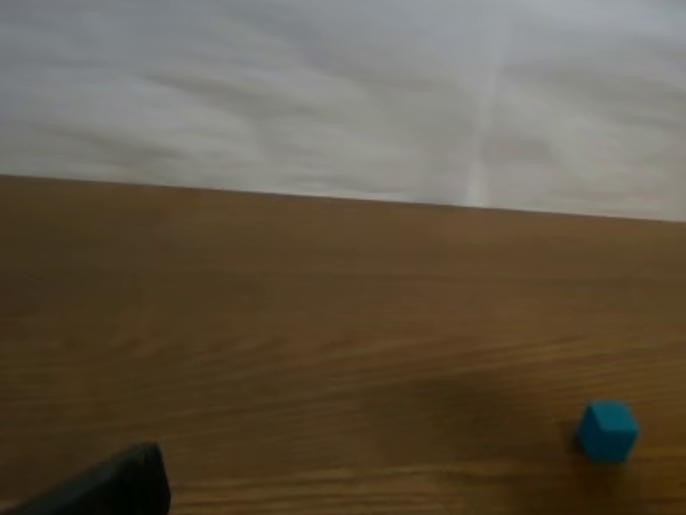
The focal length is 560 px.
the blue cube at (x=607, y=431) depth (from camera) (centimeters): 34
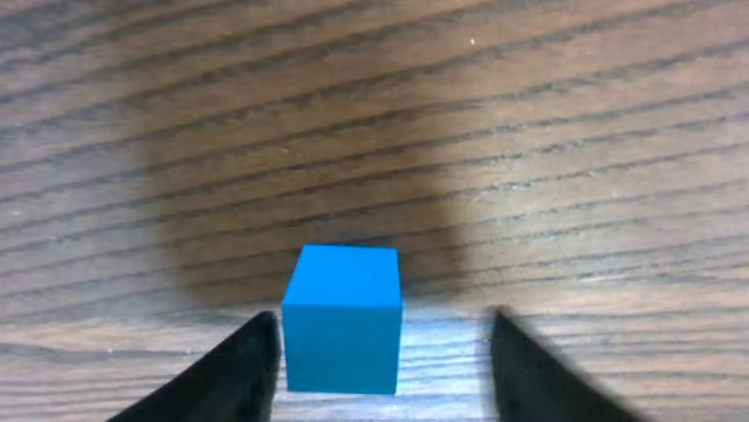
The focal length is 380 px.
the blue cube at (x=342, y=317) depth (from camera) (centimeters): 8
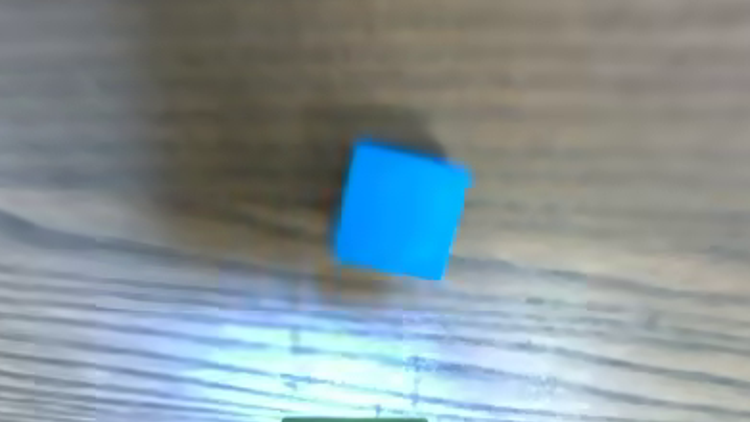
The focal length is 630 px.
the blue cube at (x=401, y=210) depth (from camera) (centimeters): 14
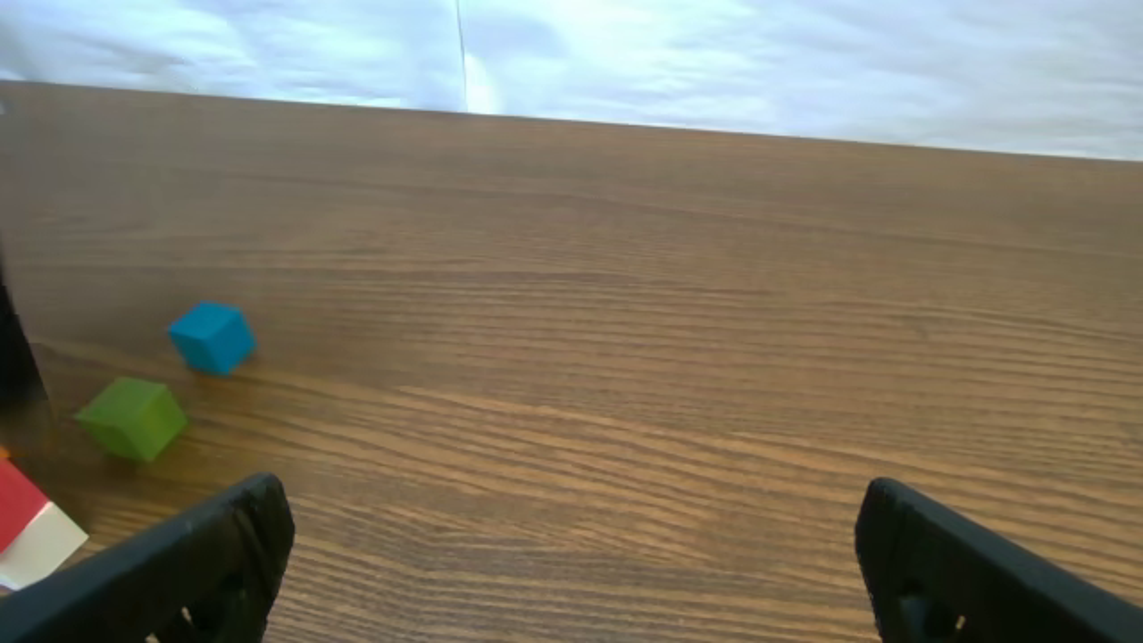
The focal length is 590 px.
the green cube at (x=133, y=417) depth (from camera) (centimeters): 26
